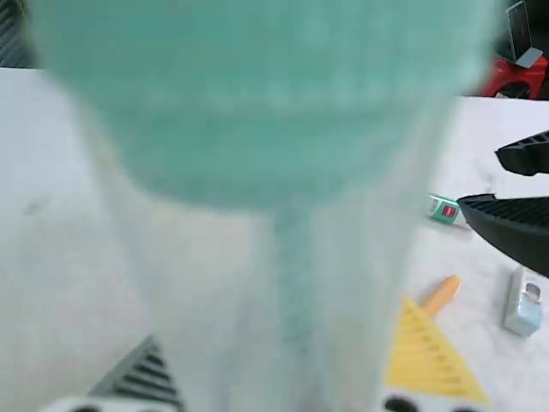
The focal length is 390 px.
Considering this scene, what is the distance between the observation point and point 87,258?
268mm

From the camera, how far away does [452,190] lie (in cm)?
34.4

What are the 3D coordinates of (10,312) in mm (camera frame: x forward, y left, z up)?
(237, 161, -63)

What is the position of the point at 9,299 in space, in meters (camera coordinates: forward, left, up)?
(0.242, 0.165, -0.057)

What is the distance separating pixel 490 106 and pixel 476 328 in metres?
0.303

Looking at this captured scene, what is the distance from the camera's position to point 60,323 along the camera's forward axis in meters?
0.234

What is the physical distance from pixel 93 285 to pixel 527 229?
0.793 ft

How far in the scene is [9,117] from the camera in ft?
1.223

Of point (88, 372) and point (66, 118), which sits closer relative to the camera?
point (88, 372)

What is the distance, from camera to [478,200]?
0.511ft

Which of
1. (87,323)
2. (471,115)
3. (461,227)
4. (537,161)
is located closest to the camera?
(537,161)

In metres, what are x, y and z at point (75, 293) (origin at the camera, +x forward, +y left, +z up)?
(0.249, 0.127, -0.054)

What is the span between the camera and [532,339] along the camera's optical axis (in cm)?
24.7

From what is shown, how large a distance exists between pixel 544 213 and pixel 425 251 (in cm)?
17.1

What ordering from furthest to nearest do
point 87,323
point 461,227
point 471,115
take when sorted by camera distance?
point 471,115, point 461,227, point 87,323

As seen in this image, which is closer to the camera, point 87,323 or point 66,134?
point 87,323

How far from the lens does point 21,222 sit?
0.285 metres

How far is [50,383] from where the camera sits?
0.210 meters

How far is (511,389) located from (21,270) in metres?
0.314

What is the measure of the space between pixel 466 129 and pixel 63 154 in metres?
0.399

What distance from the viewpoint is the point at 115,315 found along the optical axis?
0.240 meters

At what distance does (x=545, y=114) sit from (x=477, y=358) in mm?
347
